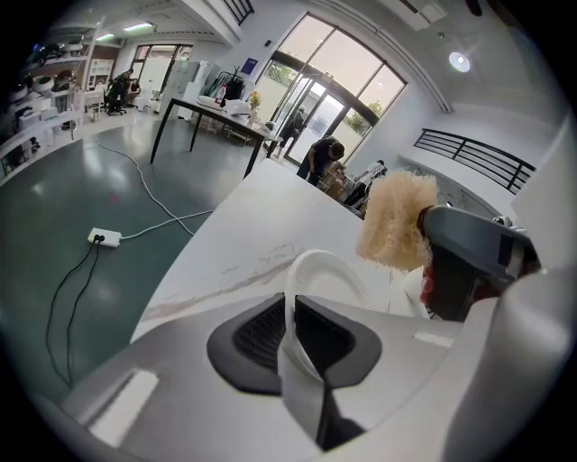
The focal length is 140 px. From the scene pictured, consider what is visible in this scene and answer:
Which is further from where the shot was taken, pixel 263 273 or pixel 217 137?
pixel 217 137

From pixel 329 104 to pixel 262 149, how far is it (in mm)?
2442

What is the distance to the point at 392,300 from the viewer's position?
0.238 meters

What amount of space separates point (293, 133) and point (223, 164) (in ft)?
9.290

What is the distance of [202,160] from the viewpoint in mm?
1677

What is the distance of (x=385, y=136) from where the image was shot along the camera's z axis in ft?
10.303

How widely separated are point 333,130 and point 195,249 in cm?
473.6

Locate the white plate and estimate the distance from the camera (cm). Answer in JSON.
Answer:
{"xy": [325, 268], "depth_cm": 15.0}

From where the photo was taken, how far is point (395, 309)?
224 millimetres

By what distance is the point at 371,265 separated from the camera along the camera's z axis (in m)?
0.294

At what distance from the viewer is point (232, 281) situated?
116 millimetres

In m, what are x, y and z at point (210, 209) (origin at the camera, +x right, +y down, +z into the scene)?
(-0.732, -0.173, 1.199)

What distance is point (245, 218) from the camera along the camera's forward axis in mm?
177

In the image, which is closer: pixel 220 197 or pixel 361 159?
pixel 220 197

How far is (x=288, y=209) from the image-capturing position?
253 mm

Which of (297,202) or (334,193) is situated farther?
(334,193)

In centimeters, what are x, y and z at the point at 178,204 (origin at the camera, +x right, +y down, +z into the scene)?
(-96.9, -20.9, 101.4)

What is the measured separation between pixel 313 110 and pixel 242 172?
319.6 centimetres
